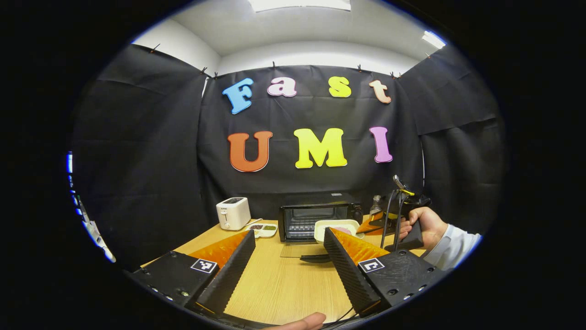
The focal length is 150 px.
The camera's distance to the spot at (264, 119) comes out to 95 cm.
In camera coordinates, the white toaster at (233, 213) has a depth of 63 cm.
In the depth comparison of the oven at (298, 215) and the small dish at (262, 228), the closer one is the small dish.
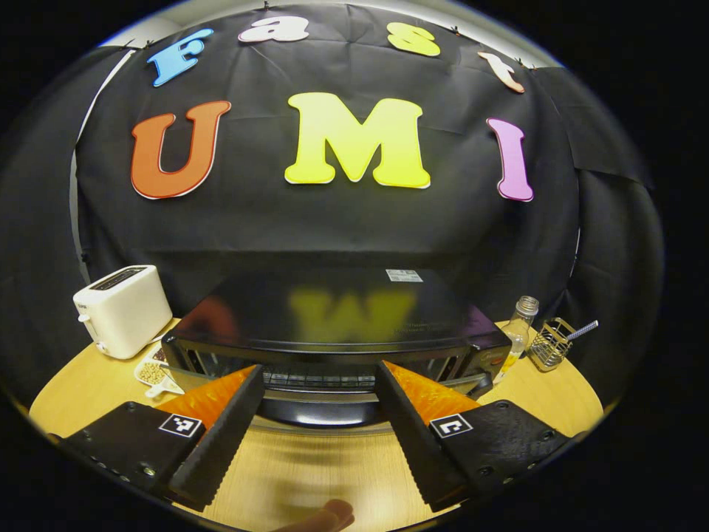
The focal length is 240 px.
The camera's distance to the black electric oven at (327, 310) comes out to 22 cm.
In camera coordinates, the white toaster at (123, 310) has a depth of 26 cm.
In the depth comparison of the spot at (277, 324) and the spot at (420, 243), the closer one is the spot at (277, 324).
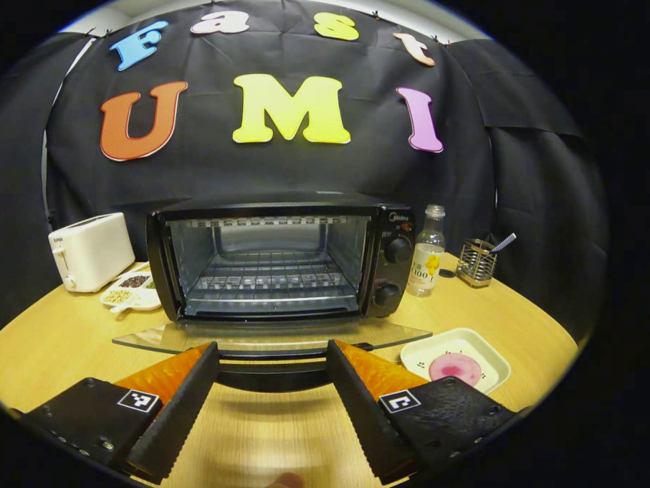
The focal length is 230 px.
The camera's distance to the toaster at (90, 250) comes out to 27 cm.
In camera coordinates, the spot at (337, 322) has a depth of 31 cm.
